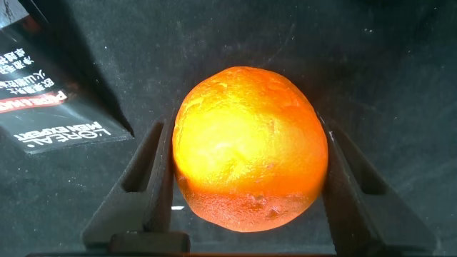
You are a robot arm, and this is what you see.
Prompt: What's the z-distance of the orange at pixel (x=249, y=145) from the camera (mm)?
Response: About 79mm

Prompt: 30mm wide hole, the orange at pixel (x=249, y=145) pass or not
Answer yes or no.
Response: No

